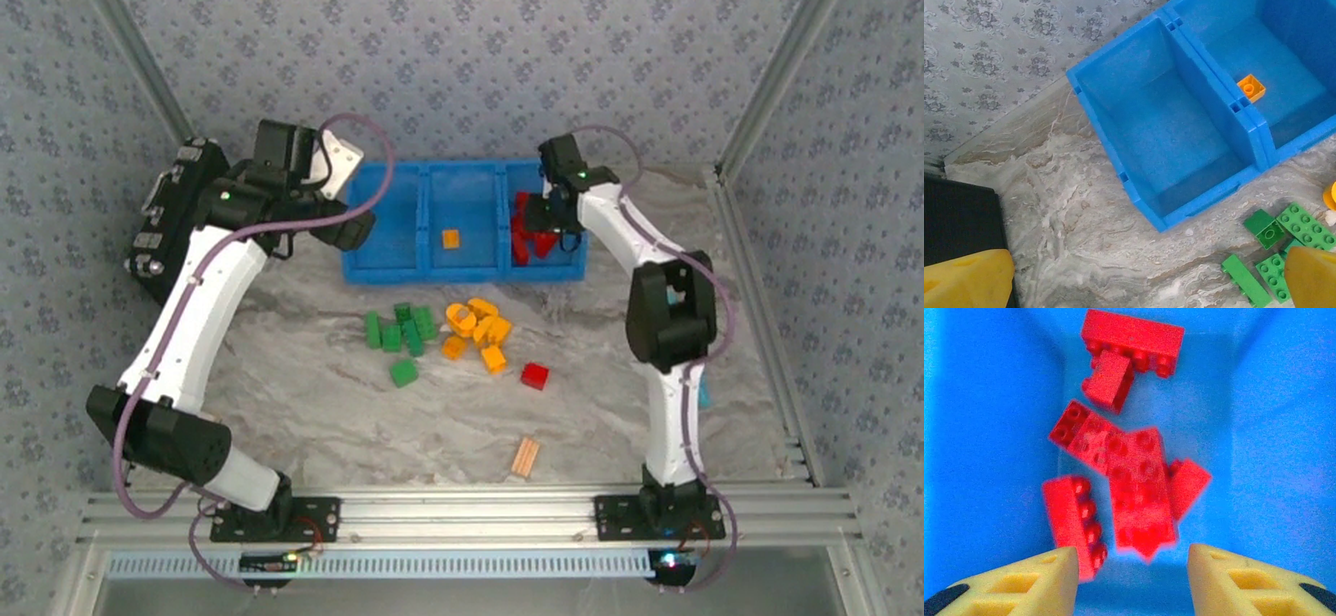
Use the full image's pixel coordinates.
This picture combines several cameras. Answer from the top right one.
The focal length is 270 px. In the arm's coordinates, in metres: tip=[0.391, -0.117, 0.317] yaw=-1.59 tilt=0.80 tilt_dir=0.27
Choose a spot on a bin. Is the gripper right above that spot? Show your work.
Bin: pixel (1154, 133)
Going straight down, the gripper lands at: (1208, 253)
Gap right in the image: about -0.070 m
Gap up in the image: about 0.177 m
Image right, in the arm's axes = (cos(yaw), sin(yaw)) = (cos(-1.59), sin(-1.59)) = (-0.019, -1.000)
Image up, in the arm's axes = (-sin(yaw), cos(yaw)) = (1.000, -0.019)
Move = gap right * image right + gap up * image up = -0.070 * (-0.019, -1.000) + 0.177 * (1.000, -0.019) = (0.178, 0.067) m
Goal = tip + move = (0.391, -0.117) + (0.178, 0.067) = (0.569, -0.050) m
Distance to move = sqrt(0.178^2 + 0.067^2) = 0.190 m
Lined up (within 0.02 m)? 0.190 >= 0.02, so no
